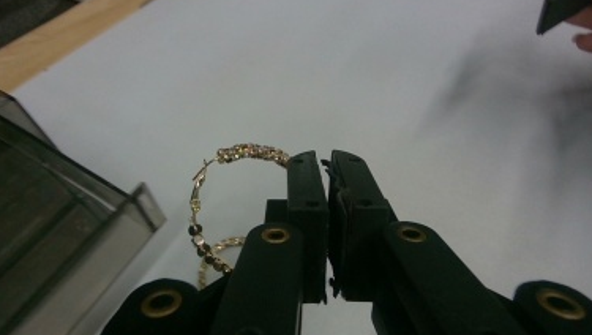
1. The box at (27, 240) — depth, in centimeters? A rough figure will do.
18cm
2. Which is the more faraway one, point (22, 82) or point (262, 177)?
Point (22, 82)
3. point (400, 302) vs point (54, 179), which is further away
Point (54, 179)
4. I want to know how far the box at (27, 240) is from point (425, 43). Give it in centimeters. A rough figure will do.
34cm
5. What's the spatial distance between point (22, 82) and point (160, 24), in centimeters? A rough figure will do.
13cm
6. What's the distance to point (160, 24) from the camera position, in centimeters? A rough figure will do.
34cm
